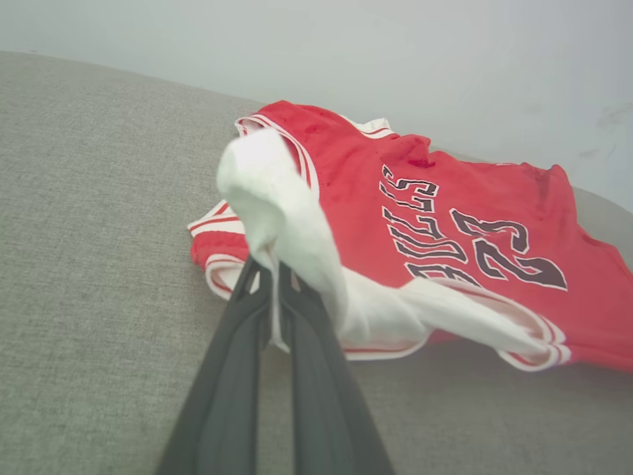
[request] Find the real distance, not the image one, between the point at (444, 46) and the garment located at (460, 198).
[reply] Approximately 36.1 cm.
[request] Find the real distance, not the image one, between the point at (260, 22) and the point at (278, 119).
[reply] Approximately 28.7 cm.
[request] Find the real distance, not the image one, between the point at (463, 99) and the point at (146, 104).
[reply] Approximately 56.7 cm.
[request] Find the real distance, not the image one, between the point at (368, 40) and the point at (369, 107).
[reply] Approximately 11.6 cm.
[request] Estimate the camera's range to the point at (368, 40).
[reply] I'd say 53.1 cm.
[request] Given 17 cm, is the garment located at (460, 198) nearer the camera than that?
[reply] no
